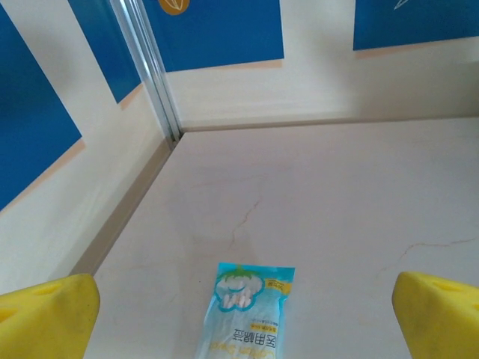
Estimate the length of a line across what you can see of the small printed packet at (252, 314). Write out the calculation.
True size ≈ 8.1 cm
Endpoints: (208, 307), (283, 319)
Size in the image = √((283 − 208)² + (319 − 307)²) = 76 px
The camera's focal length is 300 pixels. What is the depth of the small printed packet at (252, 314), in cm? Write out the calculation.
Distance from the camera = focal length × true size / size in the image = 300 × 8.1 / 76 = 32.0 cm
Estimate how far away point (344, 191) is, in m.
0.436
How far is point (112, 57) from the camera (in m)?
0.514
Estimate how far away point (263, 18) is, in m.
0.521
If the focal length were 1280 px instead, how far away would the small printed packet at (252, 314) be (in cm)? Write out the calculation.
Distance from the camera = focal length × true size / size in the image = 1280 × 8.1 / 76 = 136.4 cm
